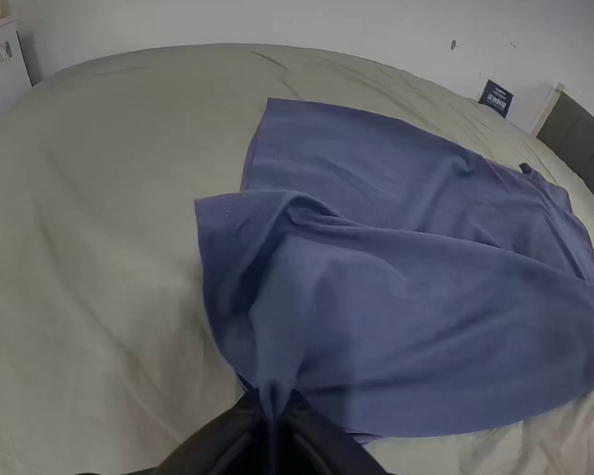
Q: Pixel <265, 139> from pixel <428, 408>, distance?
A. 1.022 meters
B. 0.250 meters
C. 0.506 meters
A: B.
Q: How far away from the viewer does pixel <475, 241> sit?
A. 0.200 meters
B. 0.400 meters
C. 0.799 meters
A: A.
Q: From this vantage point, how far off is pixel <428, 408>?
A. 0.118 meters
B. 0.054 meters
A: A.
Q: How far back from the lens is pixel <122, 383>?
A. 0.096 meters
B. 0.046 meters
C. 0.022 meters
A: A.
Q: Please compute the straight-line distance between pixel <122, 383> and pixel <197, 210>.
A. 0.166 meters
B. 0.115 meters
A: B.
